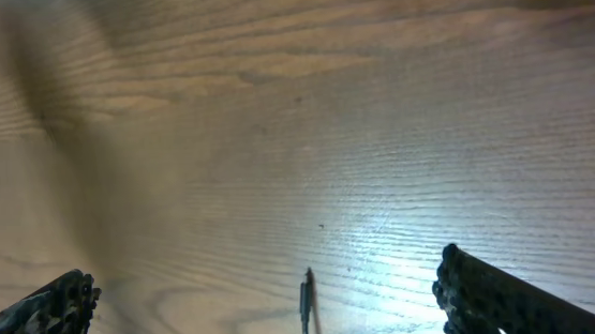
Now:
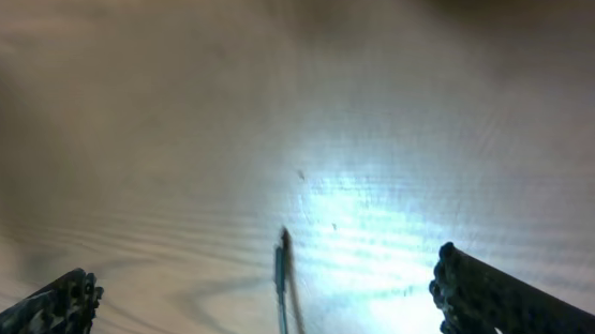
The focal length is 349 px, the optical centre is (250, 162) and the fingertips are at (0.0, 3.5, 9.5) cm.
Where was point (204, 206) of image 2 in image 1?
[246, 246]
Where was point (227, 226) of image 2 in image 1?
[264, 264]
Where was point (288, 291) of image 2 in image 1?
[311, 321]
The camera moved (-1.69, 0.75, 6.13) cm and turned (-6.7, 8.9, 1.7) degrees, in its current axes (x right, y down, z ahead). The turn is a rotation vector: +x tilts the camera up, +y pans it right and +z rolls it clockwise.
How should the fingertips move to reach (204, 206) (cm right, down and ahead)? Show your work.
Match in image 1: (246, 246)
Lens distortion: small
Corrected for the turn = (246, 246) rotated by (6.7, -8.9, -1.7) degrees = (194, 205)
Shift in x = 194 − 204 = -10 px
Pixels from centre = 194 − 250 = -56 px
Depth = (focal length × move right − pixels from centre × move ahead) ÷ shift = (349 × (-1.69) − (-56) × 6.13) ÷ (-10) = (-589.81 − (-343.28)) ÷ (-10) = -246.53 ÷ (-10) = 24.7 cm
Right of the camera = (x − centre x) × depth ÷ focal length = (204 − 250) × 24.7 ÷ 349 = -3.3 cm
Down from the camera = (y − centre y) × depth ÷ focal length = (206 − 162) × 24.7 ÷ 349 = 3.1 cm
From the fingertips = (right, down, depth) − fingertips = (-3.3, 3.1, 24.7) − (0.0, 3.5, 9.5) = (-3.3, -0.4, 15.2) cm
Between the fingers? no
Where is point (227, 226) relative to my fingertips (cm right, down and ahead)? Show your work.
Match in image 1: (264, 264)
Lens distortion: small
Corrected for the turn = (264, 264) rotated by (6.7, -8.9, -1.7) degrees = (212, 222)
Shift in x = 212 − 227 = -15 px
Pixels from centre = 212 − 250 = -38 px
Depth = (focal length × move right − pixels from centre × move ahead) ÷ shift = (349 × (-1.69) − (-38) × 6.13) ÷ (-15) = (-589.81 − (-232.94)) ÷ (-15) = -356.87 ÷ (-15) = 23.8 cm
Right of the camera = (x − centre x) × depth ÷ focal length = (227 − 250) × 23.8 ÷ 349 = -1.6 cm
Down from the camera = (y − centre y) × depth ÷ focal length = (226 − 162) × 23.8 ÷ 349 = 4.4 cm
From the fingertips = (right, down, depth) − fingertips = (-1.6, 4.4, 23.8) − (0.0, 3.5, 9.5) = (-1.6, 0.9, 14.3) cm
Between the fingers? no
